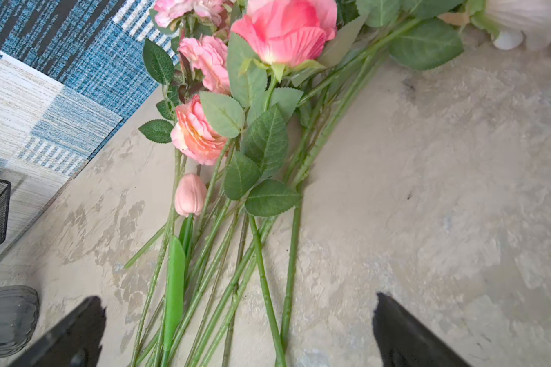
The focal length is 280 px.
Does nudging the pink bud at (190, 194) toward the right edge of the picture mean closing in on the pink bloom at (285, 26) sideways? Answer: yes
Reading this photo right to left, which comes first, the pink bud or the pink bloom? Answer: the pink bloom
